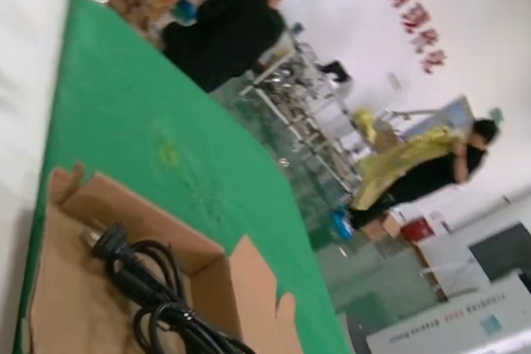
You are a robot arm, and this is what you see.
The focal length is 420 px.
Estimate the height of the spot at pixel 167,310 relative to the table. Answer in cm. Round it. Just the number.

5

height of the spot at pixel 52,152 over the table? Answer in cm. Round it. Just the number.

0

